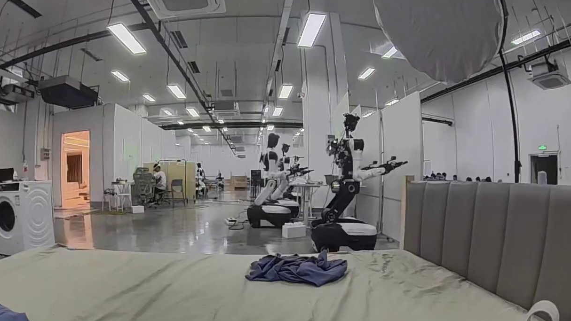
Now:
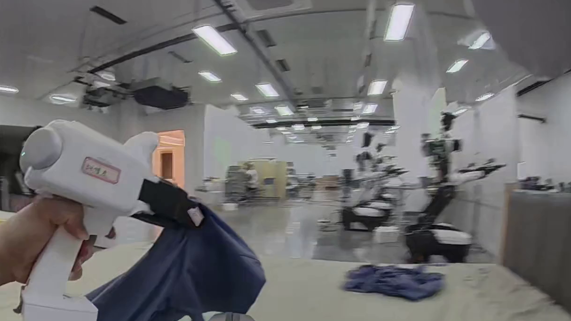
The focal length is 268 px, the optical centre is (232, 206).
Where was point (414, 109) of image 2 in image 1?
[321, 112]
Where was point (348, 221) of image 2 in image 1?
[256, 219]
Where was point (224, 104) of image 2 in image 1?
[133, 104]
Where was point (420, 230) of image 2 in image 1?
[325, 223]
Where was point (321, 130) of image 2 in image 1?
[229, 132]
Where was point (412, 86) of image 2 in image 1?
[320, 91]
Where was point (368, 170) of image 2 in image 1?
[275, 169]
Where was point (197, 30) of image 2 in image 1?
[111, 28]
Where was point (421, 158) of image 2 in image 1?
[327, 157]
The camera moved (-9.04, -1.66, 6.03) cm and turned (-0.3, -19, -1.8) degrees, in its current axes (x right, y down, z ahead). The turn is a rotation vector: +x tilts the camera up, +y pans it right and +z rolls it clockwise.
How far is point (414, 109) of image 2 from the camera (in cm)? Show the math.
Match in image 1: (321, 112)
Lens distortion: too large to triangulate
Estimated depth ≈ 498.0 cm
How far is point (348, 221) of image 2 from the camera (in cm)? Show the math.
Match in image 1: (256, 219)
Lens distortion: too large to triangulate
Estimated depth ≈ 401.0 cm
